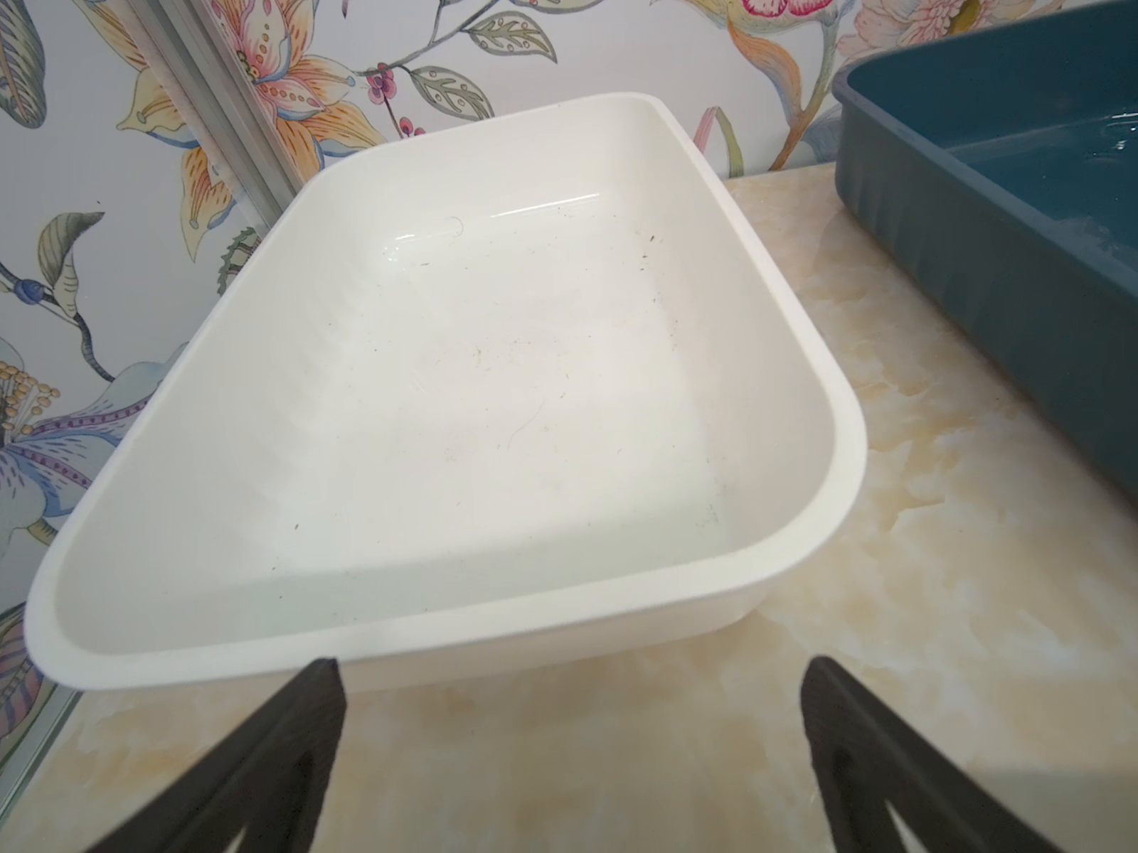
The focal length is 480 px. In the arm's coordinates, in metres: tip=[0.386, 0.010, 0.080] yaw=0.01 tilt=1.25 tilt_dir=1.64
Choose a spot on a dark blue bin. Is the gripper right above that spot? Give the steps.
Dark blue bin: pixel (1052, 155)
Spot straight below the gripper: (613, 767)
Gap right in the picture ≈ 0.300 m
Gap up in the picture ≈ 0.295 m
Picture right, in the arm's axes = (cos(yaw), sin(yaw)) = (cos(0.01), sin(0.01)) = (1.000, 0.010)
Picture up, in the arm's axes = (-sin(yaw), cos(yaw)) = (-0.010, 1.000)
Move = gap right * picture right + gap up * picture up = 0.300 * (1.000, 0.010) + 0.295 * (-0.010, 1.000) = (0.297, 0.298) m
Goal = tip + move = (0.386, 0.010) + (0.297, 0.298) = (0.683, 0.308) m
Distance to move = sqrt(0.297^2 + 0.298^2) = 0.421 m
Lined up (within 0.02 m)? 0.421 >= 0.02, so no
